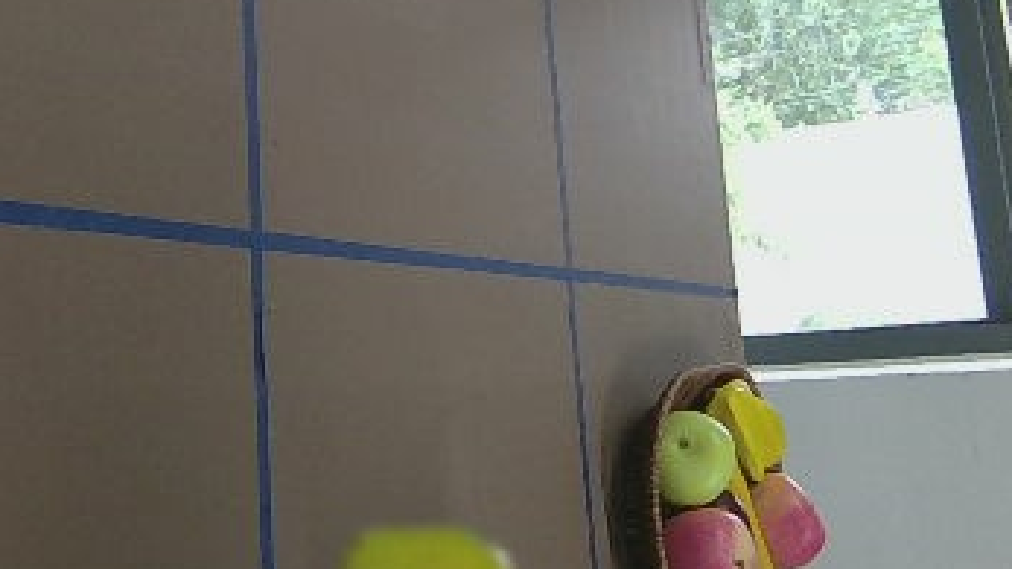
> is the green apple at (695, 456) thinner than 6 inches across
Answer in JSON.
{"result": true}
